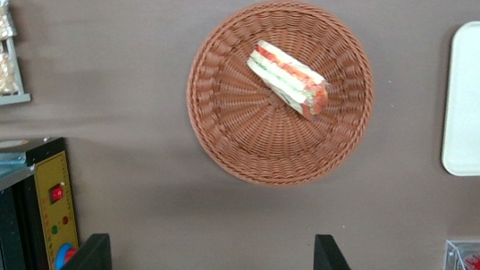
<question>Which would be less likely to stick out past the edges of a small coaster if placed on it, the sandwich or the basket at pixel (x=221, y=119)? Answer in JSON.</question>
<answer>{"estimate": "the sandwich"}</answer>
<question>A case fits the basket at pixel (x=221, y=119) snugly. Would there be room to spare if the sandwich were put in it instead? Answer in JSON.</question>
<answer>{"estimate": "yes"}</answer>
